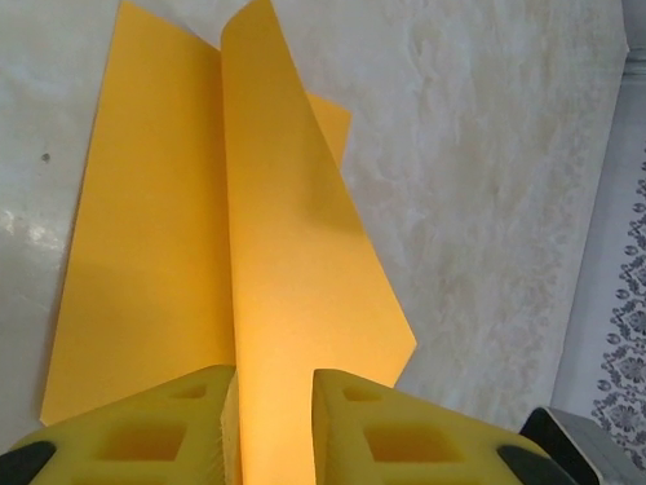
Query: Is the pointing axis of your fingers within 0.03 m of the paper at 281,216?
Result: yes
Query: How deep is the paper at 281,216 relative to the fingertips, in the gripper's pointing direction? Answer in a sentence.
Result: The remaining forward travel before the fingers are even with the paper at 281,216 is 4 cm.
